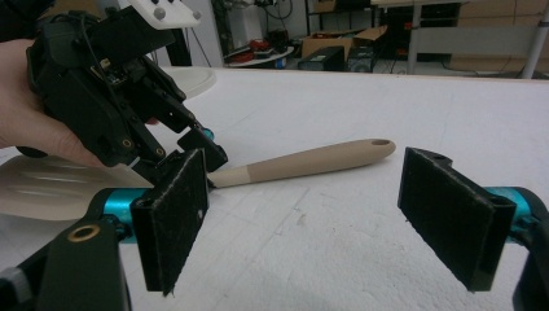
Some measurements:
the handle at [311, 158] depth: 0.21 m.
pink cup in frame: No.
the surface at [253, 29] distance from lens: 3.22 m.
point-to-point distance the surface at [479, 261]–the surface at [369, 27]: 3.40 m.
